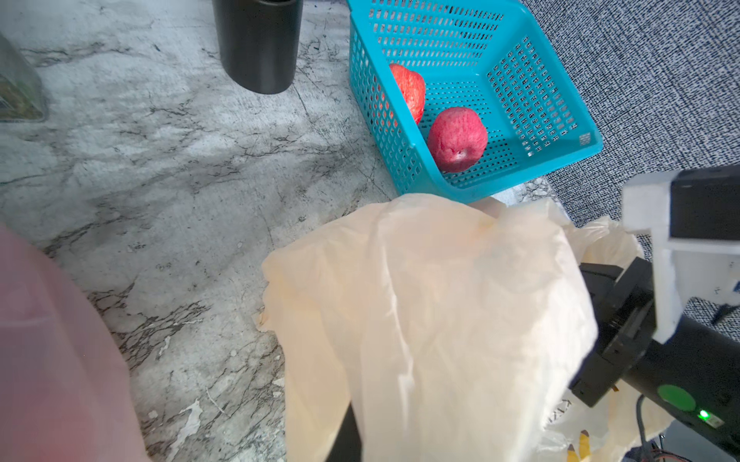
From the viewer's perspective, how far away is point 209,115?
0.260 metres

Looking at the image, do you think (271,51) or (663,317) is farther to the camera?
(271,51)

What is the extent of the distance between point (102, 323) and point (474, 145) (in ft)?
1.193

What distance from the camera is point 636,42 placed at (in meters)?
0.390

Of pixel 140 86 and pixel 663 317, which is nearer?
pixel 663 317

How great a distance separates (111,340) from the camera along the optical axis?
163 millimetres

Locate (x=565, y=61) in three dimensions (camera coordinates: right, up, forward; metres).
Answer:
(0.334, 0.292, 0.460)

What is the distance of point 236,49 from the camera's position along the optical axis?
0.819 feet

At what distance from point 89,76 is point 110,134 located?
0.056 metres

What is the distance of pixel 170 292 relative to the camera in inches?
8.15

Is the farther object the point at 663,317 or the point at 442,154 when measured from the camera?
the point at 442,154

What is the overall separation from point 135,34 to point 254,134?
14.0cm

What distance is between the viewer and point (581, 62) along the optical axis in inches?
17.53

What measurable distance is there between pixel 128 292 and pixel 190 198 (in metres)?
0.083

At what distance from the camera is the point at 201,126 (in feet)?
0.832

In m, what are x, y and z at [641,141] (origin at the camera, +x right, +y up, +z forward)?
(0.433, 0.145, 0.424)

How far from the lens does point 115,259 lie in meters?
0.199

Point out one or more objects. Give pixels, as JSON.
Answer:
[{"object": "bag film", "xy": [441, 300]}]
